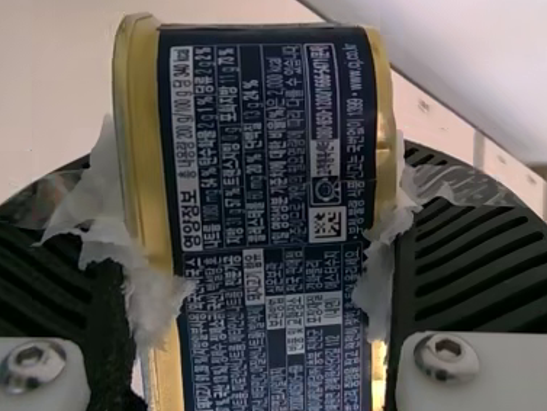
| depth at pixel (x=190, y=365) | 109 millimeters |
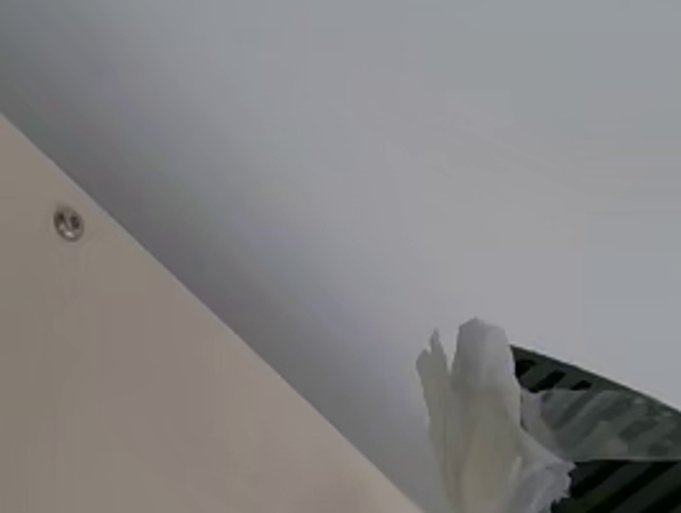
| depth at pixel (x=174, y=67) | 411 millimeters |
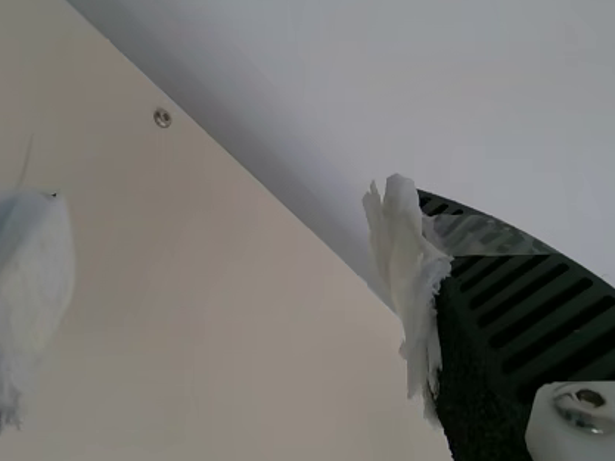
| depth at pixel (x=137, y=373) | 337 millimeters |
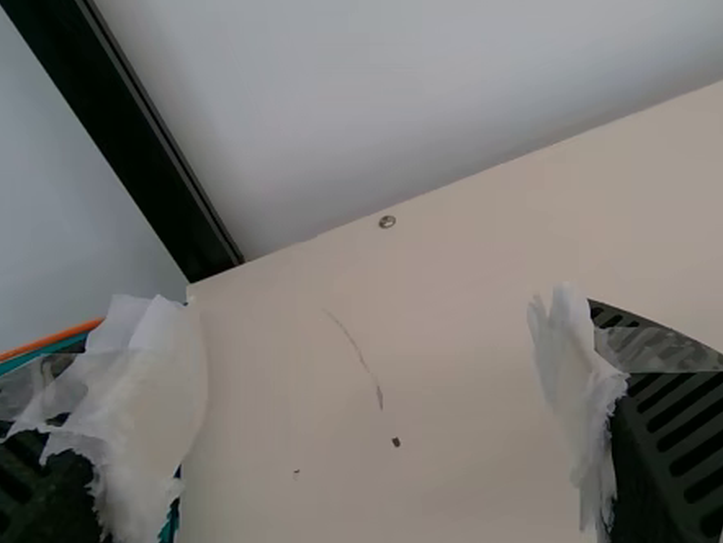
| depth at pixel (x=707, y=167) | 419 millimeters |
